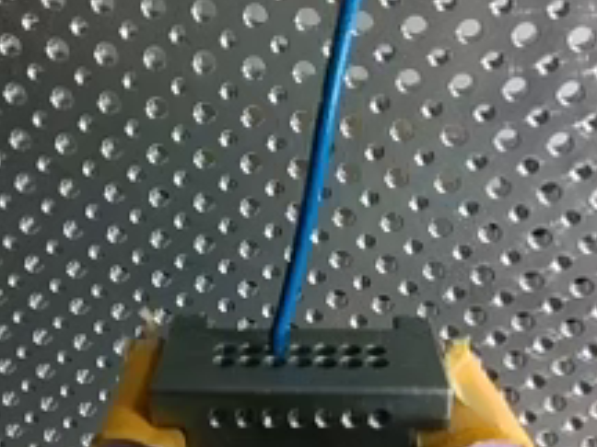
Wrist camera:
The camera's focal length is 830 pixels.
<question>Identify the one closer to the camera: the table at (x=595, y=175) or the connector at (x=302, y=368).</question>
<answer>the connector</answer>
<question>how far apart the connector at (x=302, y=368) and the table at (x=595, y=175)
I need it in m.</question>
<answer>0.242 m</answer>
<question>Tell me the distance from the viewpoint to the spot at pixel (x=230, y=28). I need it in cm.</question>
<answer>32.2 cm</answer>
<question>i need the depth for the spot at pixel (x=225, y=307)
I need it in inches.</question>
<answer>14.9 in</answer>
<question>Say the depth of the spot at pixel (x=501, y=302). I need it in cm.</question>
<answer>35.8 cm</answer>
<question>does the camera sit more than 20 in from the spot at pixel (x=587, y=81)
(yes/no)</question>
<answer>no</answer>
